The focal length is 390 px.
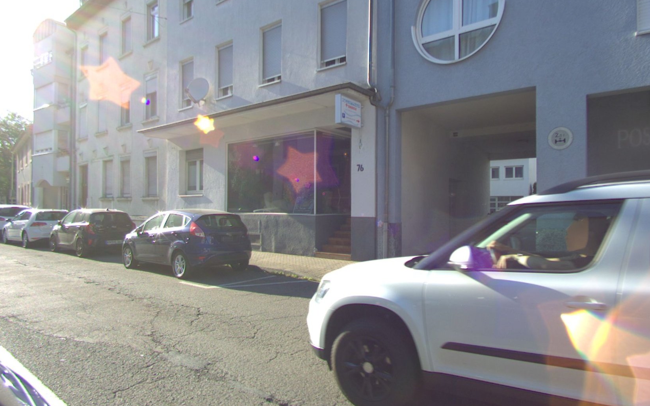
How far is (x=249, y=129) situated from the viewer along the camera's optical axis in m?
12.5

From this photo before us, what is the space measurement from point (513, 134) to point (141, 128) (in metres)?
14.7

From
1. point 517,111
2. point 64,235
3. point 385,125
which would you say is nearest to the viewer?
point 385,125

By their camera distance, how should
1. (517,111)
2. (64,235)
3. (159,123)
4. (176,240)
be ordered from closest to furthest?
(176,240)
(517,111)
(64,235)
(159,123)

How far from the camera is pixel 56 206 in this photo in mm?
28103

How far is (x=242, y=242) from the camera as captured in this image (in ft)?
29.3

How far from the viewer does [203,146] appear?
46.4 ft

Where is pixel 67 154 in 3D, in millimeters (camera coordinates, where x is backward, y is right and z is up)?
(-24154, -15496, 2871)

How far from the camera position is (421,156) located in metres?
11.3

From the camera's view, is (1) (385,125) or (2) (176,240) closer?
(2) (176,240)

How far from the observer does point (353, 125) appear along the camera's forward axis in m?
9.53

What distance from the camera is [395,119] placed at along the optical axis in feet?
30.6

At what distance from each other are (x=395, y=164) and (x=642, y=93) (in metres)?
4.74

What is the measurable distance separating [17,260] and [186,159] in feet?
20.5

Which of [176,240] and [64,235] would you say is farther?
[64,235]

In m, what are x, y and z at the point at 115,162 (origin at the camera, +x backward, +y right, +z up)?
(-18.91, -9.89, 1.87)

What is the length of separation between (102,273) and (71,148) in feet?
50.9

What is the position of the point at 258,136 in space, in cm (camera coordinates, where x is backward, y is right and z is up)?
(-1216, -205, 199)

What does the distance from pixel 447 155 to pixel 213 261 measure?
8.80 metres

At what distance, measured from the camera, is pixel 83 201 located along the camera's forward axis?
21.9 metres

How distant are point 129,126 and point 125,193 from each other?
2.97 m

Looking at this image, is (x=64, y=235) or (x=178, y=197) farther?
(x=178, y=197)

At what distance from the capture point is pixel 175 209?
1523cm
